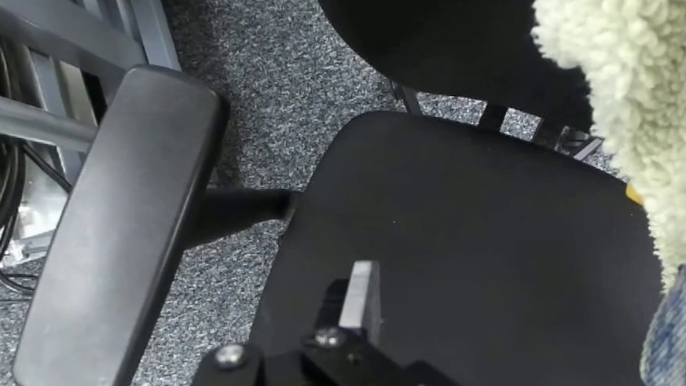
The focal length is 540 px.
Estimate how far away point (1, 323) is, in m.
1.11
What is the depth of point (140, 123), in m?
0.36
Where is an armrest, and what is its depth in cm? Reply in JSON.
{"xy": [115, 250], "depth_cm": 36.0}
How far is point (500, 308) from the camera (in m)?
0.61
